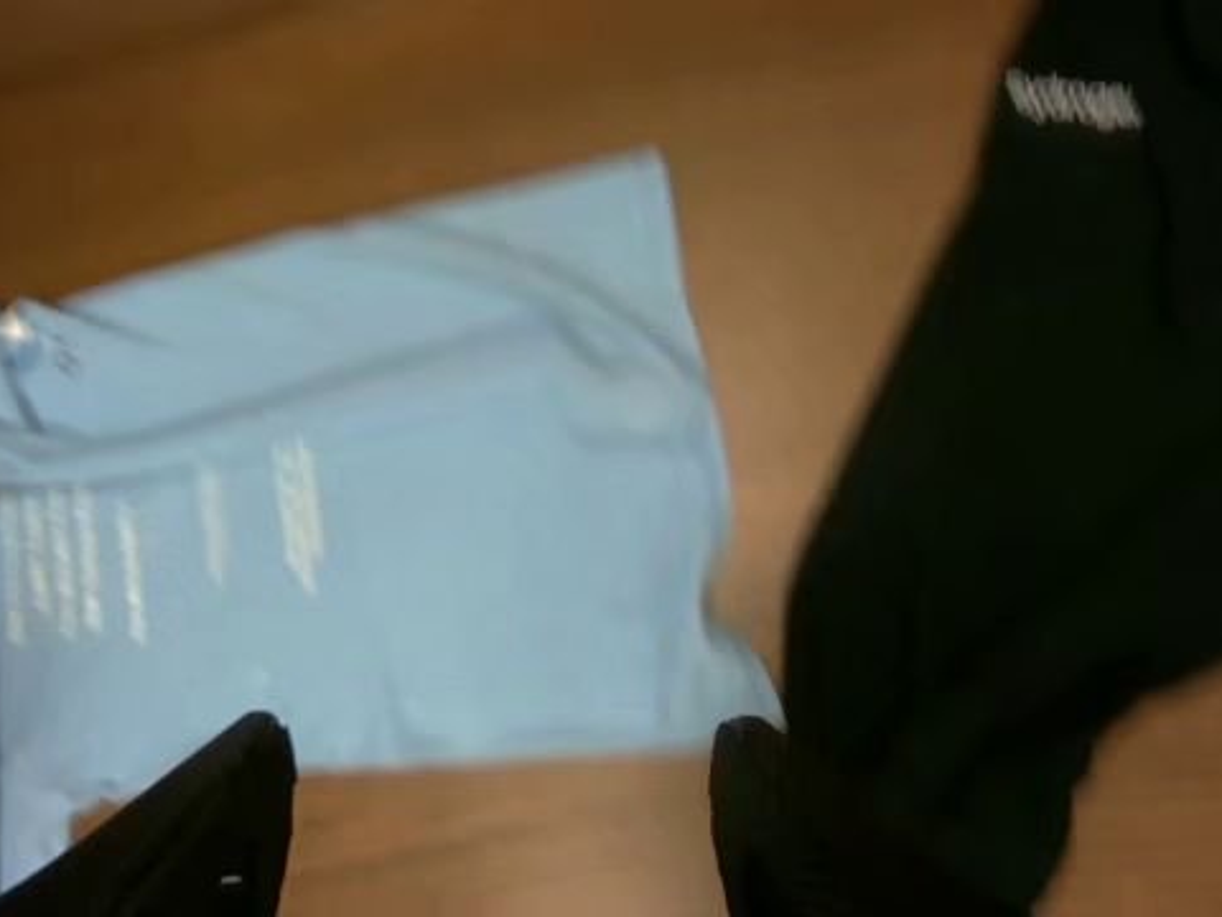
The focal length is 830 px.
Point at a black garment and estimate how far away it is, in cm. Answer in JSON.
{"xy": [1062, 546], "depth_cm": 40.5}
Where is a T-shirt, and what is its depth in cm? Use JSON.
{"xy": [306, 482], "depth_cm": 51.8}
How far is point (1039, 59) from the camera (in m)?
0.446
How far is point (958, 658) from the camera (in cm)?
40.7
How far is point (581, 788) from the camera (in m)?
0.456
